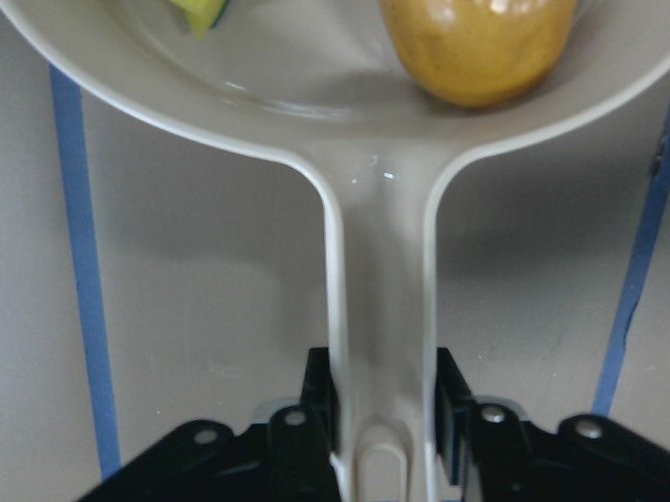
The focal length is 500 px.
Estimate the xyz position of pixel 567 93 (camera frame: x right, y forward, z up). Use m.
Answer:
(0.069, 0.146, 0.047)

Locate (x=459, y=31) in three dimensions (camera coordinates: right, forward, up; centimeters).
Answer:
(3.6, 14.3, 6.4)

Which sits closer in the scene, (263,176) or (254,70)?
(254,70)

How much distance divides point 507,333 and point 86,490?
215 mm

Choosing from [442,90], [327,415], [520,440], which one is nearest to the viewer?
[520,440]

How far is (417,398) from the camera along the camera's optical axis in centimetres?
14.3

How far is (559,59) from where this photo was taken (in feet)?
0.523

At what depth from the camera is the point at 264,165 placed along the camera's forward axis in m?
0.197

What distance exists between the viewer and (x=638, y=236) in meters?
0.216

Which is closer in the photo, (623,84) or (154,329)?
(623,84)

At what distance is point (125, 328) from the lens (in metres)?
0.216

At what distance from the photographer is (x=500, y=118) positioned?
0.500 feet

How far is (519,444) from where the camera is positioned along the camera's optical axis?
9.6cm

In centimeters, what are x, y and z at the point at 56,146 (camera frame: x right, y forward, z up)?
(-10.6, 19.1, 4.0)

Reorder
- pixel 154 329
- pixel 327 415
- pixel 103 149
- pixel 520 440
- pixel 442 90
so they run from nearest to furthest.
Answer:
pixel 520 440 → pixel 327 415 → pixel 442 90 → pixel 103 149 → pixel 154 329

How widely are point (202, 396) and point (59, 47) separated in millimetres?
156

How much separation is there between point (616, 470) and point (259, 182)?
152mm

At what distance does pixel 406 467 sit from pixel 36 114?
7.05 inches

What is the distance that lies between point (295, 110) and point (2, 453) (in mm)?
209

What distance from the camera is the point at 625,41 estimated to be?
14.3cm

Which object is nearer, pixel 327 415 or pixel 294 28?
pixel 327 415

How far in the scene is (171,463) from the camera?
95mm

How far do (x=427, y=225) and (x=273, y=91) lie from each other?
3.23 inches
